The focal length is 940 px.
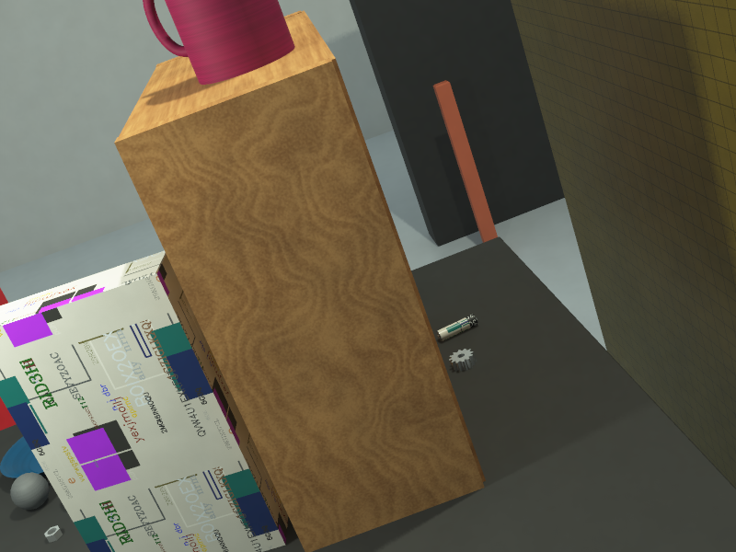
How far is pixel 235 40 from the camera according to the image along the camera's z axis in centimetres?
78.7

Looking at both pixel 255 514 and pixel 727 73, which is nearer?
pixel 727 73

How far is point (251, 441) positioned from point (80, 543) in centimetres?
27.0

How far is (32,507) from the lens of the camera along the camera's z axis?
109.6cm

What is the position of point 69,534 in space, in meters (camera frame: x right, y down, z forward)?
(-0.329, 0.285, 1.033)

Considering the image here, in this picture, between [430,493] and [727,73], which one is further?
[430,493]

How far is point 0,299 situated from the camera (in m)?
2.393

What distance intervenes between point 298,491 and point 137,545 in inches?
6.74

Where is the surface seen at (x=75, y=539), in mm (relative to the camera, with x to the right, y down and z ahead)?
(-318, 287, 1020)

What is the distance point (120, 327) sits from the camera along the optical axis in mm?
793

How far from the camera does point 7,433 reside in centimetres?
132.9

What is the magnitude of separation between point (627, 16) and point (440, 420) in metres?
0.426

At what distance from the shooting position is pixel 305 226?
75.2 cm

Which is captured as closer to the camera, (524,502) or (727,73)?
(727,73)

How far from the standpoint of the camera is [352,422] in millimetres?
822

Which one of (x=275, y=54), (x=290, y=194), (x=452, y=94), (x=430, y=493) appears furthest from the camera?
(x=452, y=94)

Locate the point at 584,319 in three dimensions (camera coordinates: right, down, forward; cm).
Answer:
(54.8, 11.1, 237.2)

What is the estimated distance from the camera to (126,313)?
31.00 inches

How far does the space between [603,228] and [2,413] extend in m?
1.818

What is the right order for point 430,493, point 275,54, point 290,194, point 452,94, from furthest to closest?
point 452,94
point 430,493
point 275,54
point 290,194

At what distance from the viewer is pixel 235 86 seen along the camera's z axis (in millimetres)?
758

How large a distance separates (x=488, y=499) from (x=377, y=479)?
0.335 feet

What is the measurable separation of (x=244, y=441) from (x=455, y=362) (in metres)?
0.298
